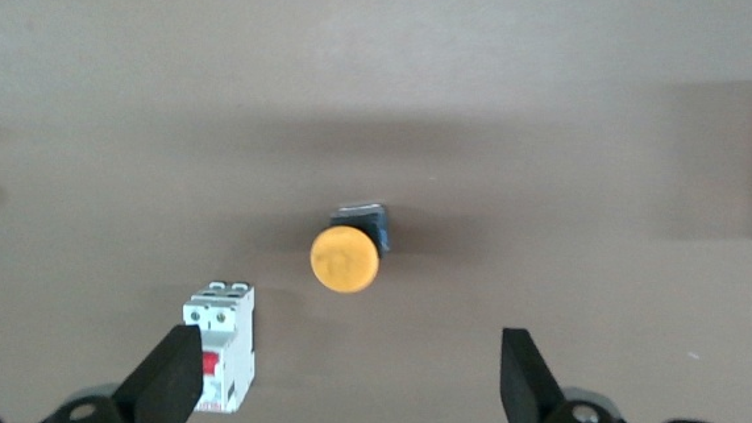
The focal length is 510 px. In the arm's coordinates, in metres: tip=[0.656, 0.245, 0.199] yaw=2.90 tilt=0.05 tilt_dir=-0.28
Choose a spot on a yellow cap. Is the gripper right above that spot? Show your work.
Yellow cap: at (344, 256)
Where the gripper would land: (385, 210)
Gap right in the image ≈ -0.020 m
Gap up in the image ≈ -0.011 m
Image right, in the arm's axes = (cos(yaw), sin(yaw)) = (cos(2.90), sin(2.90)) = (-0.971, 0.239)
Image up, in the arm's axes = (-sin(yaw), cos(yaw)) = (-0.239, -0.971)
Move = gap right × image right + gap up × image up = -0.020 × (-0.971, 0.239) + (-0.011) × (-0.239, -0.971) = (0.022, 0.006) m
Target = tip + move = (0.656, 0.245) + (0.022, 0.006) = (0.678, 0.251) m
Length of the move = √(0.022² + 0.006²) = 0.023 m
Lined up (within 0.02 m)? 0.023 ≥ 0.02, so no
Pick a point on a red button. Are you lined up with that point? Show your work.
Red button: at (212, 361)
Where the gripper would land: (385, 210)
Gap right in the image ≈ -0.107 m
Gap up in the image ≈ -0.085 m
Image right, in the arm's axes = (cos(yaw), sin(yaw)) = (cos(2.90), sin(2.90)) = (-0.971, 0.239)
Image up, in the arm's axes = (-sin(yaw), cos(yaw)) = (-0.239, -0.971)
Move = gap right × image right + gap up × image up = -0.107 × (-0.971, 0.239) + (-0.085) × (-0.239, -0.971) = (0.124, 0.057) m
Target = tip + move = (0.656, 0.245) + (0.124, 0.057) = (0.780, 0.302) m
Length of the move = √(0.124² + 0.057²) = 0.136 m
Lined up (within 0.02 m)? 0.136 ≥ 0.02, so no
